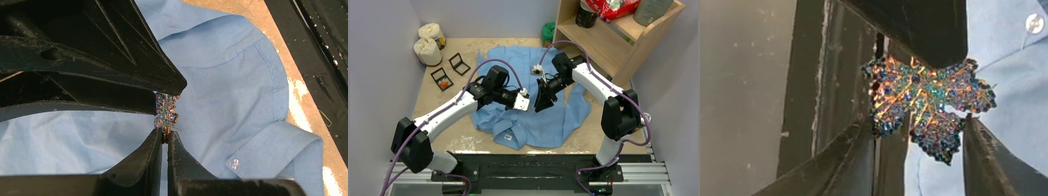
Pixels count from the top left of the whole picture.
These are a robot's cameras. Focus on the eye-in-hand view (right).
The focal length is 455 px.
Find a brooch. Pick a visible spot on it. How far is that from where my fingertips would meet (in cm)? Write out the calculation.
Where the fingertips would meet: at (918, 127), depth ≈ 14.9 cm
Brooch: at (930, 100), depth ≈ 14.2 cm
Forward = object depth − fingertip depth = 14.2 − 14.9 = -0.7 cm
Right of the fingertips ≈ 0.4 cm
Down from the fingertips ≈ -0.9 cm
Straight-line distance = √(forward² + right² + down²) = √((-0.7)² + 0.4² + (-0.9)²) = 1.2 cm
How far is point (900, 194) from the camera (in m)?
0.364
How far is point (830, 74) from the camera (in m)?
0.419
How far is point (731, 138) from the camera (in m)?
0.493
